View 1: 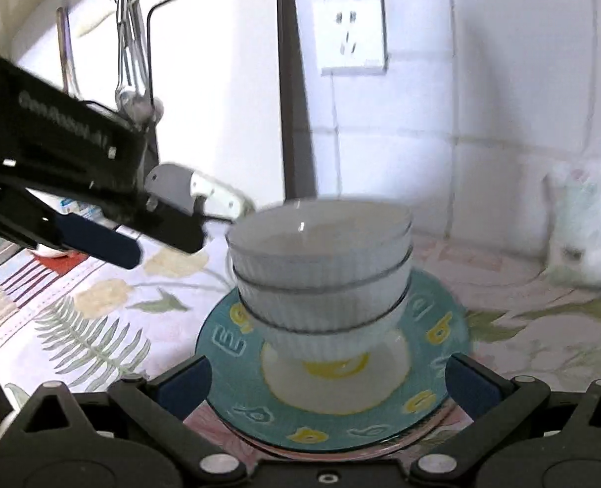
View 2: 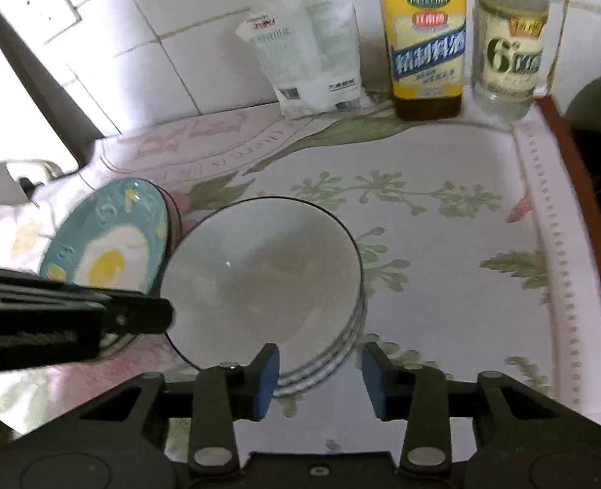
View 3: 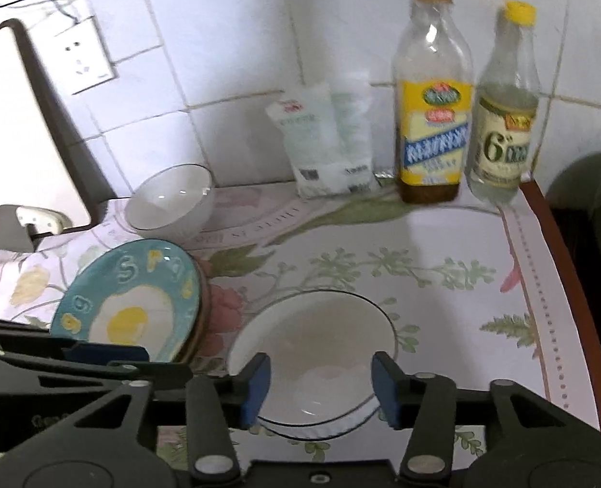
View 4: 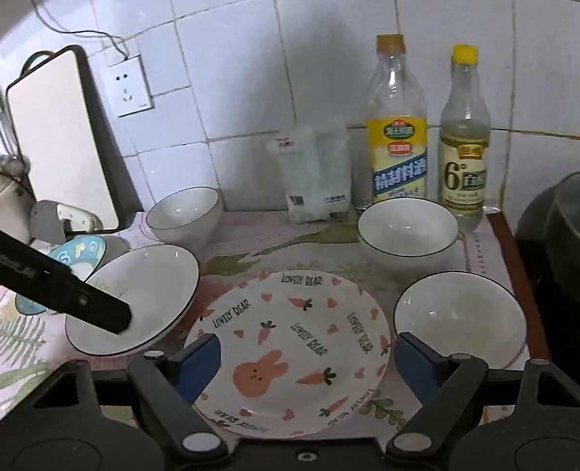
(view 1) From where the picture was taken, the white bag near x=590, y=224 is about 28.1 cm away.
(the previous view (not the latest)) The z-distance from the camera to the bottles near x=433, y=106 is 31.6 cm.
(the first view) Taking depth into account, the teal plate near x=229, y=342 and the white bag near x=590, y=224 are 35.4 cm apart.
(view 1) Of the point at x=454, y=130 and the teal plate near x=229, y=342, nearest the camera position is the teal plate near x=229, y=342.
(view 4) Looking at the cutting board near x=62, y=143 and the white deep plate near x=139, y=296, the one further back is the cutting board.
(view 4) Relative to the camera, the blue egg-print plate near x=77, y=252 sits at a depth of 57.0 cm.
